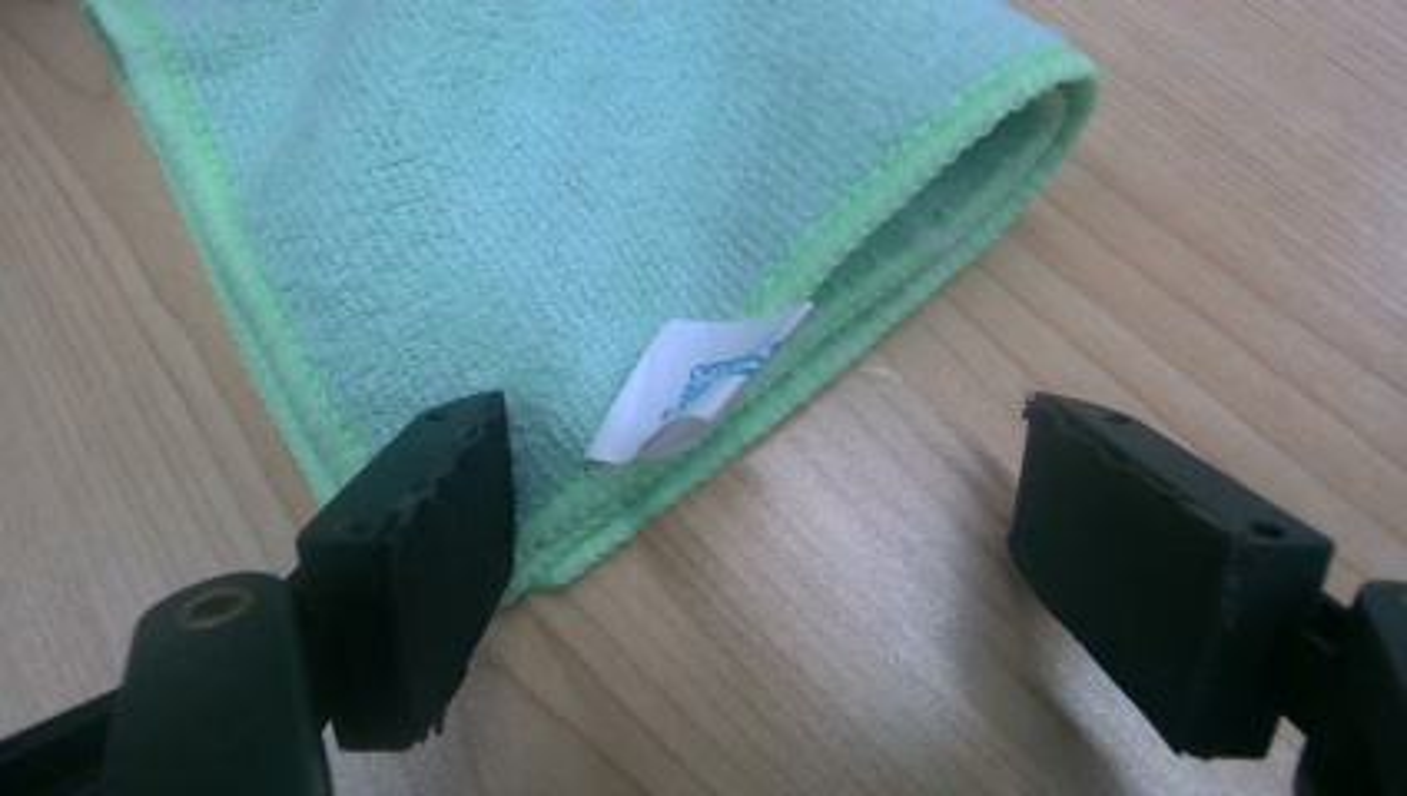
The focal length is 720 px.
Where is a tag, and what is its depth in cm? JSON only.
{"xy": [701, 359], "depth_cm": 10.4}
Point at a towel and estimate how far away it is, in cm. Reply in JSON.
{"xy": [489, 184], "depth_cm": 10.6}
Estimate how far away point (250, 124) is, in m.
0.121
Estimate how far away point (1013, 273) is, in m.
0.123
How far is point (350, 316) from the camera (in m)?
0.101
